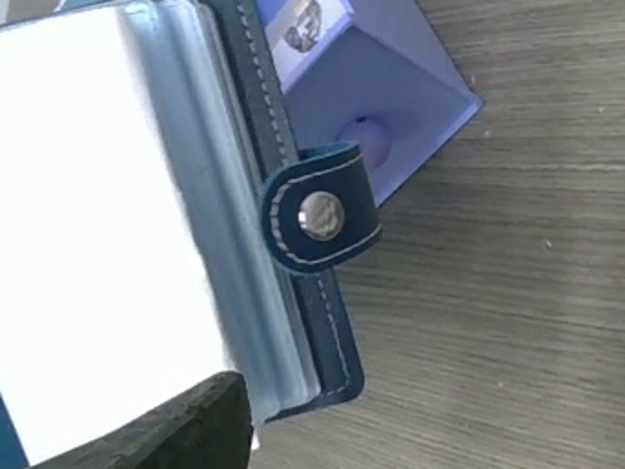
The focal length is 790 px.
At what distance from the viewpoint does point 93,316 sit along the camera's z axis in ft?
0.58

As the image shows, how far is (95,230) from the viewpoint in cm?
17.4

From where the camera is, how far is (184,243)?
0.17m

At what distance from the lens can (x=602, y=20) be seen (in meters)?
0.27

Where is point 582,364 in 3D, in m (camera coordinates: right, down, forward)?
(0.090, 0.043, 0.250)

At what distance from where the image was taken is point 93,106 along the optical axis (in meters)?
0.17

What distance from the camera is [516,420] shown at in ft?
0.87

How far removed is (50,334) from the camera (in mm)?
181

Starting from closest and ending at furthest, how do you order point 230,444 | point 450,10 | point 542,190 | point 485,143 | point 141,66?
1. point 230,444
2. point 141,66
3. point 542,190
4. point 485,143
5. point 450,10

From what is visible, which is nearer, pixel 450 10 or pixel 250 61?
pixel 250 61

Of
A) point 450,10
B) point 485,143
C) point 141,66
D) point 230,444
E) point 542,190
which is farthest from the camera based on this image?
point 450,10

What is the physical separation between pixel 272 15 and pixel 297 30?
45mm

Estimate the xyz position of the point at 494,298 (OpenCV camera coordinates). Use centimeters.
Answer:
(6.7, 2.3, 28.2)

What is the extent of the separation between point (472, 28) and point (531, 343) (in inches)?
5.15

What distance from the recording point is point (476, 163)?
0.30 meters

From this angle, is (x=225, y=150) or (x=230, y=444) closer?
(x=230, y=444)

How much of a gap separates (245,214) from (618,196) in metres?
0.14

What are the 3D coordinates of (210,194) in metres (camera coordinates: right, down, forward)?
(-0.020, -0.008, 0.171)

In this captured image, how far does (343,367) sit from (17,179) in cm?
7.7

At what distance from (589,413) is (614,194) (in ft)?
0.24

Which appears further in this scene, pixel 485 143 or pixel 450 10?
pixel 450 10

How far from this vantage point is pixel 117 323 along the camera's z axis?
0.579ft

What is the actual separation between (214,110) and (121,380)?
61 millimetres
